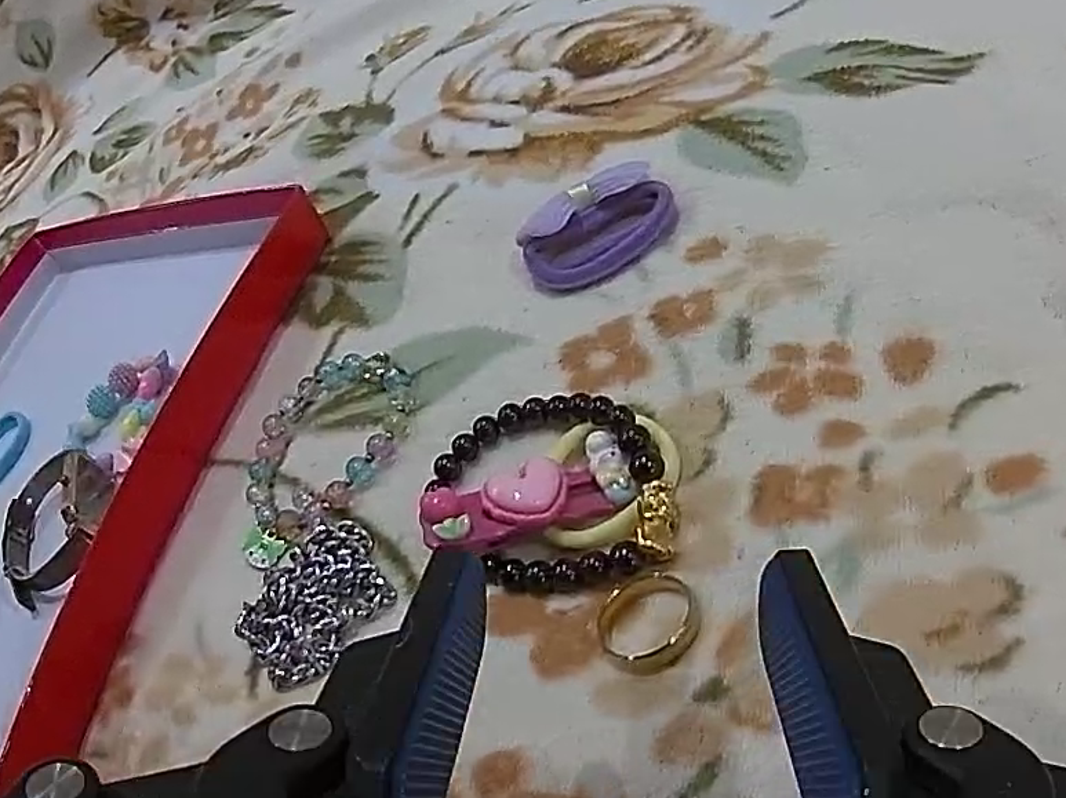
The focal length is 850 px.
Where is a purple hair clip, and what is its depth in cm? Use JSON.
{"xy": [607, 221], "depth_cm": 26.2}
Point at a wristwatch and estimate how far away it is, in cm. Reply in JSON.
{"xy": [79, 476], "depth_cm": 25.7}
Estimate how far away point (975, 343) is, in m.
0.195
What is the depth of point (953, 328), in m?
0.200
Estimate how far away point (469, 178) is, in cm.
31.8
